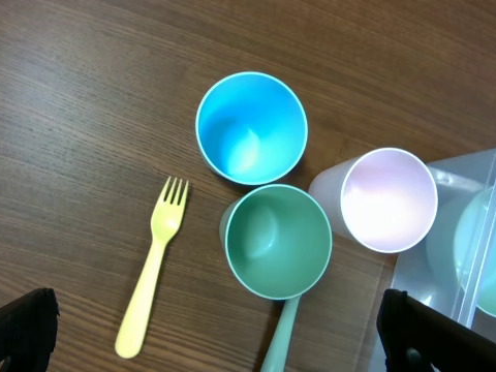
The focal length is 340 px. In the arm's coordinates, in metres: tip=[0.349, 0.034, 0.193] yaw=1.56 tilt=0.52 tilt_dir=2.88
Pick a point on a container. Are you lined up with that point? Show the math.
Container: at (474, 175)
Spot straight below the gripper: (185, 234)
Offset right in the picture: about 0.223 m
Offset up in the picture: about 0.052 m
Picture right, in the arm's axes = (cos(yaw), sin(yaw)) = (cos(1.56), sin(1.56)) = (0.011, 1.000)
Picture up, in the arm's axes = (-sin(yaw), cos(yaw)) = (-1.000, 0.011)
Move = offset right * picture right + offset up * picture up = 0.223 * (0.011, 1.000) + 0.052 * (-1.000, 0.011) = (-0.050, 0.224) m
Goal = tip + move = (0.349, 0.034) + (-0.050, 0.224) = (0.299, 0.258) m
Distance to move = sqrt((-0.050)^2 + 0.224^2) = 0.230 m
Lined up (within 0.02 m)? 0.230 >= 0.02, so no
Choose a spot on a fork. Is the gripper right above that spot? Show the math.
Fork: at (169, 207)
Spot straight below the gripper: (185, 234)
Offset right in the picture: about -0.013 m
Offset up in the picture: about 0.025 m
Picture right, in the arm's axes = (cos(yaw), sin(yaw)) = (cos(1.56), sin(1.56)) = (0.011, 1.000)
Picture up, in the arm's axes = (-sin(yaw), cos(yaw)) = (-1.000, 0.011)
Move = offset right * picture right + offset up * picture up = -0.013 * (0.011, 1.000) + 0.025 * (-1.000, 0.011) = (-0.025, -0.013) m
Goal = tip + move = (0.349, 0.034) + (-0.025, -0.013) = (0.324, 0.021) m
Distance to move = sqrt((-0.025)^2 + (-0.013)^2) = 0.028 m
Lined up (within 0.02 m)? 0.028 >= 0.02, so no
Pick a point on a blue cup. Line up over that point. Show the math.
Blue cup: at (252, 128)
Spot straight below the gripper: (185, 234)
Offset right in the picture: about 0.059 m
Offset up in the picture: about 0.096 m
Picture right, in the arm's axes = (cos(yaw), sin(yaw)) = (cos(1.56), sin(1.56)) = (0.011, 1.000)
Picture up, in the arm's axes = (-sin(yaw), cos(yaw)) = (-1.000, 0.011)
Move = offset right * picture right + offset up * picture up = 0.059 * (0.011, 1.000) + 0.096 * (-1.000, 0.011) = (-0.095, 0.060) m
Goal = tip + move = (0.349, 0.034) + (-0.095, 0.060) = (0.254, 0.094) m
Distance to move = sqrt((-0.095)^2 + 0.060^2) = 0.112 m
Lined up already (within 0.02 m)? 0.112 >= 0.02, so no
